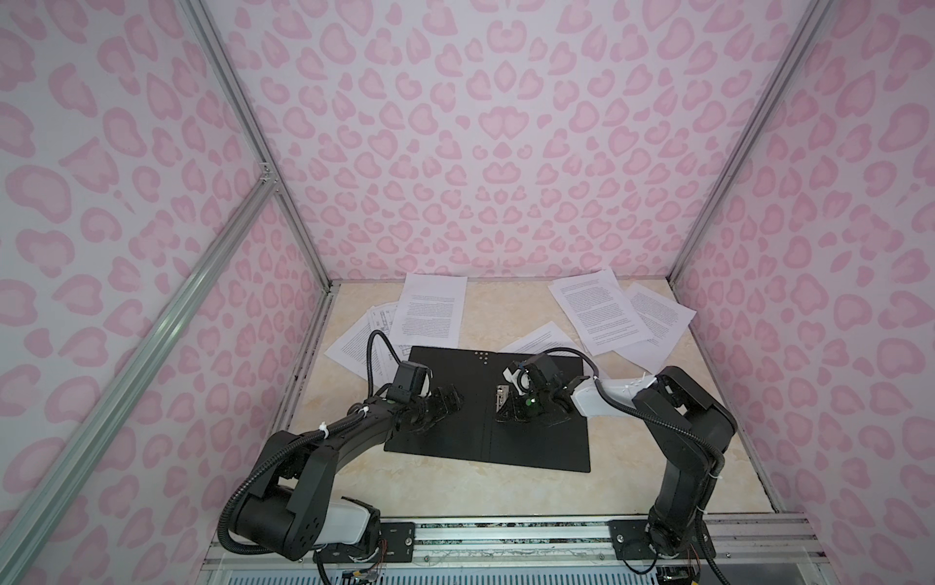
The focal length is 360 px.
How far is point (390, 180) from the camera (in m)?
0.995
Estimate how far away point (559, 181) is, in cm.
100.1
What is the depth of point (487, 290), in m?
1.211
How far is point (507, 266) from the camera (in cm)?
123.1
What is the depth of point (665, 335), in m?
1.088
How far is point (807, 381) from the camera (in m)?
0.776
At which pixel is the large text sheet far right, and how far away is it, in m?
(599, 308), 1.153 m
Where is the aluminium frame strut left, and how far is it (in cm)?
(258, 190), 89.1 cm
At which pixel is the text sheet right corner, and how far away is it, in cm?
(668, 320), 111.8 cm
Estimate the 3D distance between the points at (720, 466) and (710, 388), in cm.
55.7
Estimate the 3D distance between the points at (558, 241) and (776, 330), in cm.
60.0
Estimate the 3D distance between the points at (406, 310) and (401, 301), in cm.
4.4
